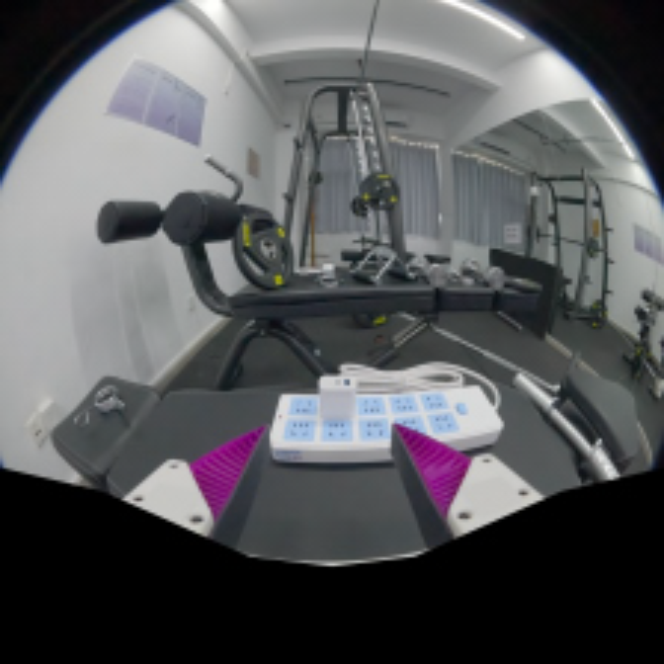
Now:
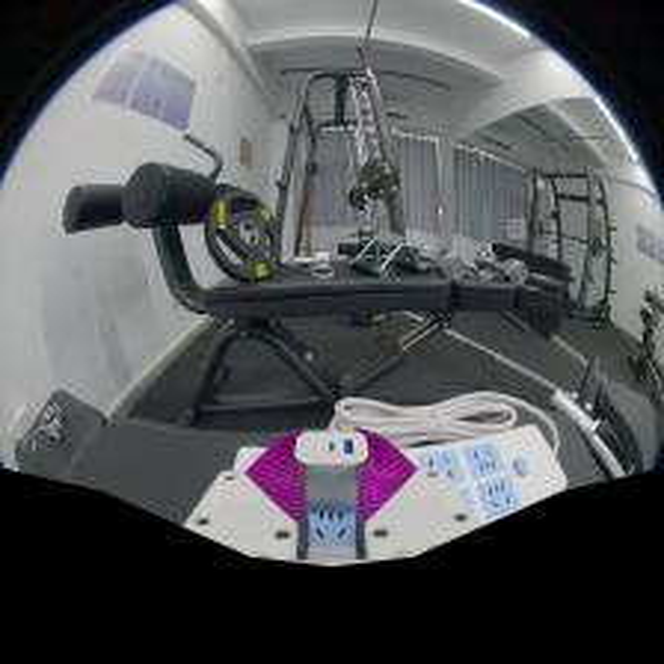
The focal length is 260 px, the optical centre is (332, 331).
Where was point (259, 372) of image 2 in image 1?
[271, 369]
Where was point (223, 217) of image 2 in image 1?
[248, 236]
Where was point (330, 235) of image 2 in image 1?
[334, 242]
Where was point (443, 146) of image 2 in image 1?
[442, 153]
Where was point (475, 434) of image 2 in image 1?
[430, 387]
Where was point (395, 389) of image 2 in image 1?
hidden
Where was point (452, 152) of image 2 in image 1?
[451, 159]
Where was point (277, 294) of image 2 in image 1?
[293, 300]
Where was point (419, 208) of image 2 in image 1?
[420, 215]
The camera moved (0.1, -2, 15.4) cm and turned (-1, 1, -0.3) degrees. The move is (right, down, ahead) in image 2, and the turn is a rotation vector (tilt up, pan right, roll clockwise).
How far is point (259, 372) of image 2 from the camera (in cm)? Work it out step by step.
Match in image 1: (271, 369)
Lens distortion: small
Without the rotation = (271, 369) rotated by (1, -1, 0.3) degrees = (266, 364)
Disparity in y = 364 - 372 = -8 px, too small to triangulate
Depth ~ 133.8 cm
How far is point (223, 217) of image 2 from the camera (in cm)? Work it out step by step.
Match in image 1: (248, 236)
Lens distortion: too large to triangulate
Depth ~ 53.8 cm
